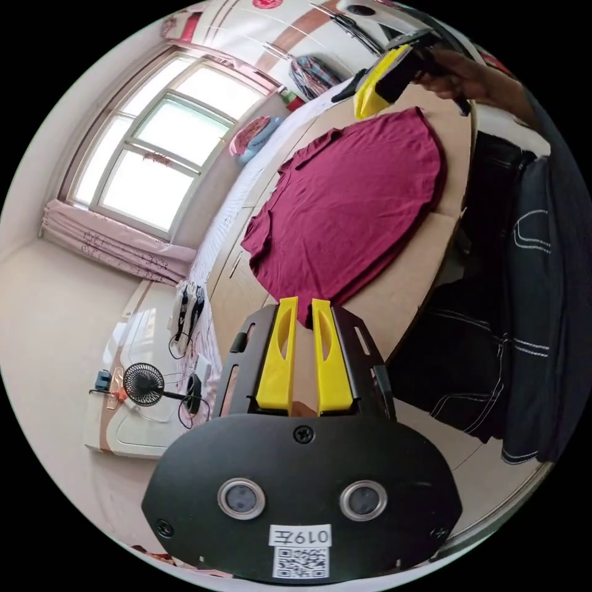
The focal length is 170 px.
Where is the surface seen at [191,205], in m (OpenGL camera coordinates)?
(-2.213, 1.972, -2.866)

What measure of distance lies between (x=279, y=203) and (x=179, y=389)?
1.744m

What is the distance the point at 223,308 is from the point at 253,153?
3.029 m

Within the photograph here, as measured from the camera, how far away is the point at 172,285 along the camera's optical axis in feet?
10.236

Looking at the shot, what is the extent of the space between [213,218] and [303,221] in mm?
3466

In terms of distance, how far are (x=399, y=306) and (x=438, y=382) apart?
0.537ft

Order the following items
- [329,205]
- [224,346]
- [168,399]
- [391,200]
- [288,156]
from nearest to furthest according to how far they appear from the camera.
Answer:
[391,200] → [329,205] → [224,346] → [288,156] → [168,399]

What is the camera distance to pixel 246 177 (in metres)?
2.091

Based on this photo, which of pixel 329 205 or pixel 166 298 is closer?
pixel 329 205

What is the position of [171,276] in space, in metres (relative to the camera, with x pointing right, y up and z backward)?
(-2.681, 0.507, -3.075)

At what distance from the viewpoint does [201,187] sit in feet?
9.169

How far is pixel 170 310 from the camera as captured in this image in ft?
8.254

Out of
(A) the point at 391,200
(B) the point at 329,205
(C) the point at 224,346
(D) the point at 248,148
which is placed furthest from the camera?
(D) the point at 248,148

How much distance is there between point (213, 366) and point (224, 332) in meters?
0.253

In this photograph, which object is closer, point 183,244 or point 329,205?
point 329,205

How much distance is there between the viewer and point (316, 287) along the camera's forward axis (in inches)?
15.81

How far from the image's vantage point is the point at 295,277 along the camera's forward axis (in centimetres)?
47.3

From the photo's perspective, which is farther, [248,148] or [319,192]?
[248,148]

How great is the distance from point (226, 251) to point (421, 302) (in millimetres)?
1330

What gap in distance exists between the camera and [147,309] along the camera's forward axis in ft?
7.310

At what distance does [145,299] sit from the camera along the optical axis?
7.789 feet

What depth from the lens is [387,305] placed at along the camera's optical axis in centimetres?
28.1

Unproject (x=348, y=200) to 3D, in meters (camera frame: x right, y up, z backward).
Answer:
(0.131, 0.264, -0.405)
